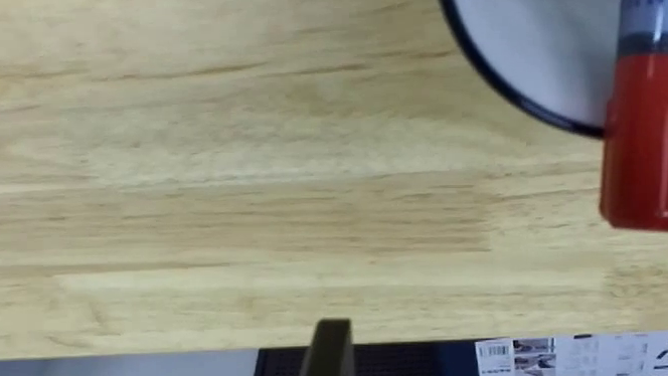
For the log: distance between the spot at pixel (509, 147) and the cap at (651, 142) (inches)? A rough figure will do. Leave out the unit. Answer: 6
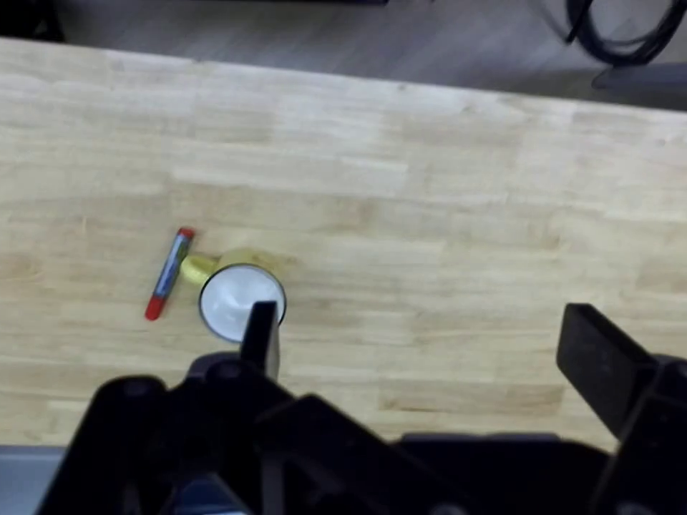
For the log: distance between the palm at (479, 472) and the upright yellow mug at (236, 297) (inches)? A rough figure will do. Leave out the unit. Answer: 20
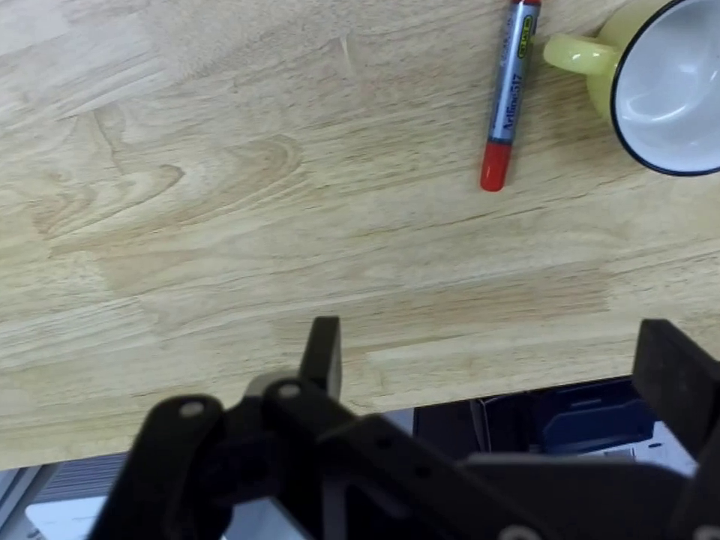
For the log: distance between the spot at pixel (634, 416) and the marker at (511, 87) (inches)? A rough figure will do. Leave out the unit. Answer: 23
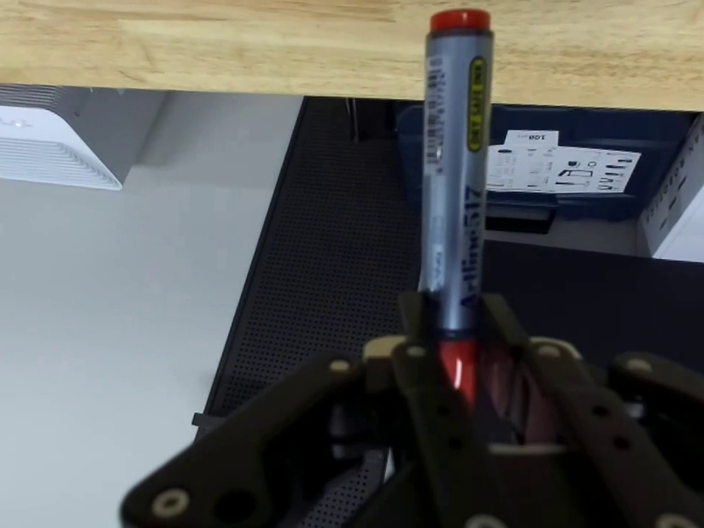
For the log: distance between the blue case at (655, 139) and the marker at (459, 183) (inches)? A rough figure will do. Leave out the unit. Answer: 27
